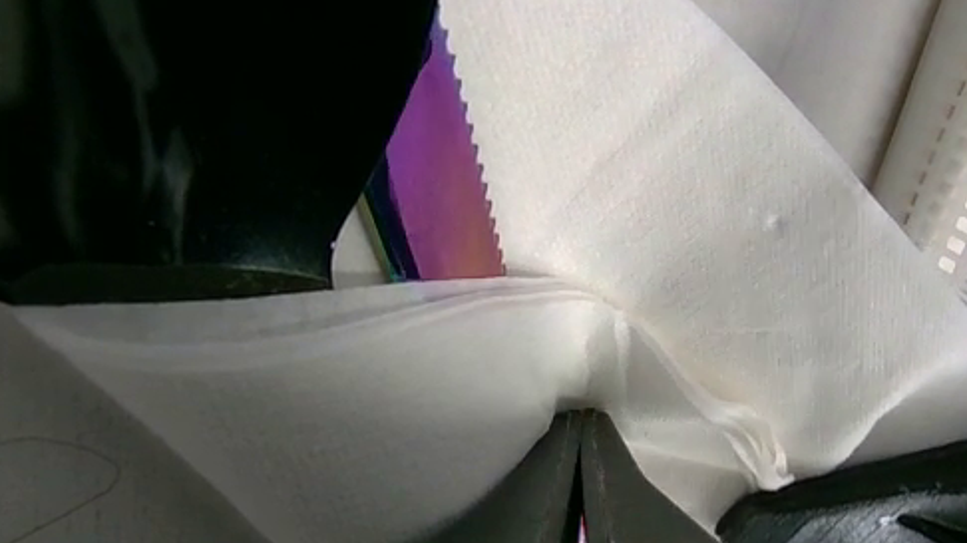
Horizontally, the paper napkin at (741, 229) is offset from the gripper to the right.
Moving straight along its axis, the tool tip reaches the level of the paper napkin at (741, 229) after 0.022m.
